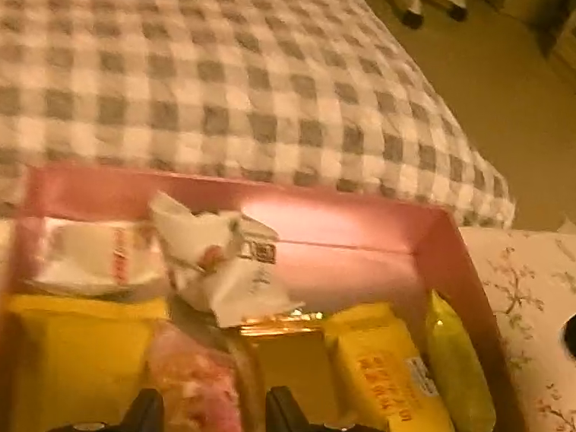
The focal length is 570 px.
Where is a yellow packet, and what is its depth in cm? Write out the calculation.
Pixel: (79, 370)
Endpoints: (14, 371), (144, 371)
Size in pixels = 144 - 14 = 130 px
Real size ≈ 5.6 cm
Depth = focal length · real size / size in pixels = 570 · 5.6 / 130 = 24.6 cm
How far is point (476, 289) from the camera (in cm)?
29.9
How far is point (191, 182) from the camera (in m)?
0.308
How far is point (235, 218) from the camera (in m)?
0.273
